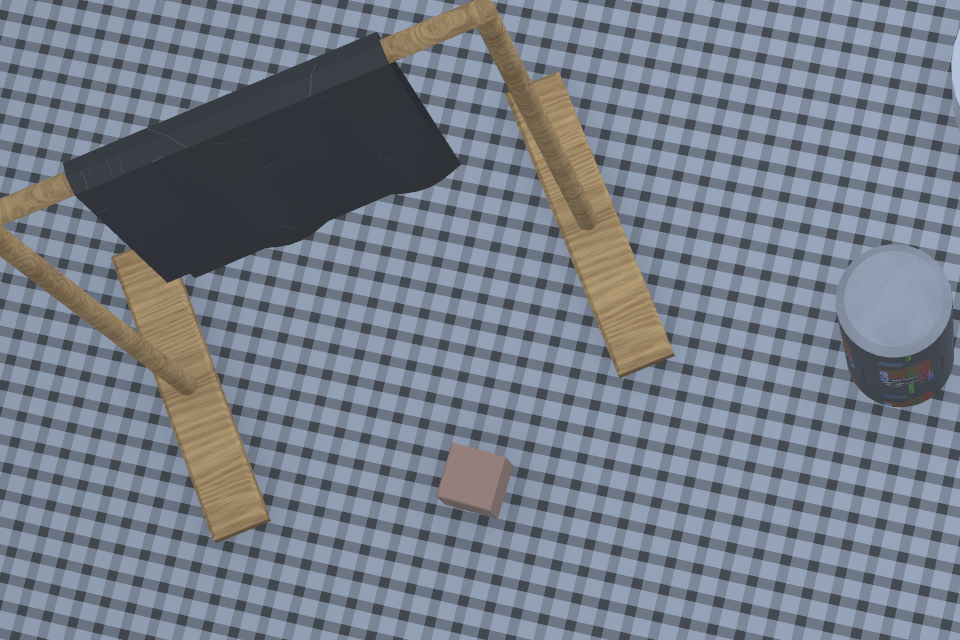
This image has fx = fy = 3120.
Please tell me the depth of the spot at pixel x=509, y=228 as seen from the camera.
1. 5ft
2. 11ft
1
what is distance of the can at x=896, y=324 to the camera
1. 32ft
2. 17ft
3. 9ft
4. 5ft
4
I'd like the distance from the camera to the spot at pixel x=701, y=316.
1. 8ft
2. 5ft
2
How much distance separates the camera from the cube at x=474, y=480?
5ft.
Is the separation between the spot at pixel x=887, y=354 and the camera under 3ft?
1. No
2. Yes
1
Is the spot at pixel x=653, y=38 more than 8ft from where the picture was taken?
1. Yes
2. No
2
